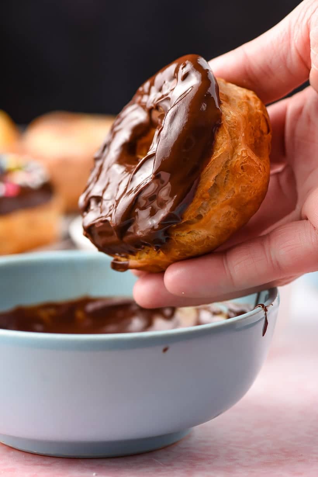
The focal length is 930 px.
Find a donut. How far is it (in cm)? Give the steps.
Pixel: (177, 169)
Edges: (112, 267), (234, 85)
Span in the image = √((234 − 112)² + (267 − 85)²) = 219 px
Real span ≈ 8.0 cm
Distance = focal length × real span / span in the image = 930 × 8.0 / 219 = 34.0 cm
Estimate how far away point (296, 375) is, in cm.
43.1
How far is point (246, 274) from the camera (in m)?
0.349
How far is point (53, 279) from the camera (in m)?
0.421
